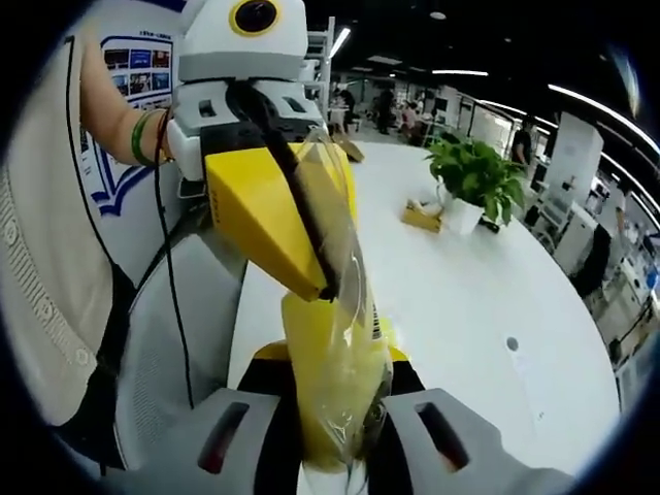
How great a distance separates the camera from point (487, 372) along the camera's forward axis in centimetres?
29.6

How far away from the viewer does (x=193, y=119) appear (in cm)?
6.3

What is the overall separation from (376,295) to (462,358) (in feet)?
0.772

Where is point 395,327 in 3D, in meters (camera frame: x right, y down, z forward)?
(0.127, 0.165, 0.396)

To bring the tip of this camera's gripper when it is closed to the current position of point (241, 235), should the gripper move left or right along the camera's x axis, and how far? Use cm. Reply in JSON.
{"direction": "left", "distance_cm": 3.7}

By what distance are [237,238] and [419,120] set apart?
19.668 feet

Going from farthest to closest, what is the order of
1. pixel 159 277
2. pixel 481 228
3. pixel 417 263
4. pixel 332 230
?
pixel 481 228 > pixel 417 263 > pixel 159 277 > pixel 332 230

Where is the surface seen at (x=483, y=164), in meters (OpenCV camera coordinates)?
(0.436, -0.229, 0.484)

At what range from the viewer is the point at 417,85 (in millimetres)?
4298

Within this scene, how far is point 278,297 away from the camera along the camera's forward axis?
441mm

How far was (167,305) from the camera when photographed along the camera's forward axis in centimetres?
27.4

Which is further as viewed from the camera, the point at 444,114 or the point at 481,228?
the point at 444,114

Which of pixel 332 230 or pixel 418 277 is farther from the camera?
pixel 418 277

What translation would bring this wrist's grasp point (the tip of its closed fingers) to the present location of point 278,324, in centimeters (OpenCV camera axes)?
(-11.2, 9.9, 26.3)

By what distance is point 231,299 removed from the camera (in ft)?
1.366

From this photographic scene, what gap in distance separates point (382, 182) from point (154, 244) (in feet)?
5.948

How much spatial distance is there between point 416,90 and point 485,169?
579.3 cm

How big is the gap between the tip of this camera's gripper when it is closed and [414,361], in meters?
0.299

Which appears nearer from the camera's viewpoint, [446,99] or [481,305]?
[481,305]

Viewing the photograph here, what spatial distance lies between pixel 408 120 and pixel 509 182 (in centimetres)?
544.2

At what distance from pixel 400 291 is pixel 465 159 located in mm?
426

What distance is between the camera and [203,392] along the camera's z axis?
27.4 centimetres

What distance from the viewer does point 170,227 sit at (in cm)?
168.4

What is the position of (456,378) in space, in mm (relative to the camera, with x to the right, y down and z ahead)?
(233, 252, 299)

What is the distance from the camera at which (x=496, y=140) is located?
4096mm

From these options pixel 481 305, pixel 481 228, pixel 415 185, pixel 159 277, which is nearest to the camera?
pixel 159 277

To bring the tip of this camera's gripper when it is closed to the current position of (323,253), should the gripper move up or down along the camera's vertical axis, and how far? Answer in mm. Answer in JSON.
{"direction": "up", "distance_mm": 53}
